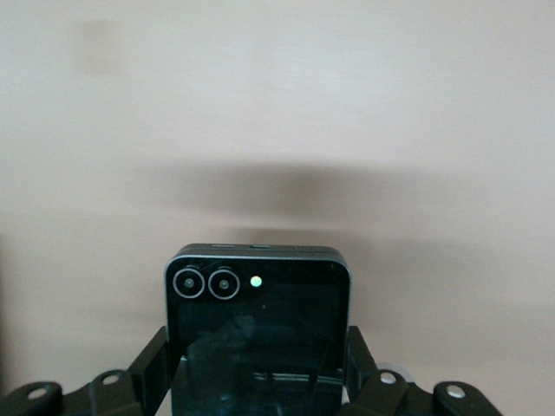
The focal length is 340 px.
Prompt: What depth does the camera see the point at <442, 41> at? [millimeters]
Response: Around 183 millimeters

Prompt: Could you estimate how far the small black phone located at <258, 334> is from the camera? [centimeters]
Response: Around 13.5 centimeters

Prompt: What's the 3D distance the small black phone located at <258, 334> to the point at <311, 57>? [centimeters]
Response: Around 14.9 centimeters

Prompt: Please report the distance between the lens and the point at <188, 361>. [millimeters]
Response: Around 137 millimeters

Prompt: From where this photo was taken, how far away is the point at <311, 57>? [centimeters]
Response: Around 18.9 centimeters

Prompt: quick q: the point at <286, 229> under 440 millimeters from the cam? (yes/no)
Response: Yes

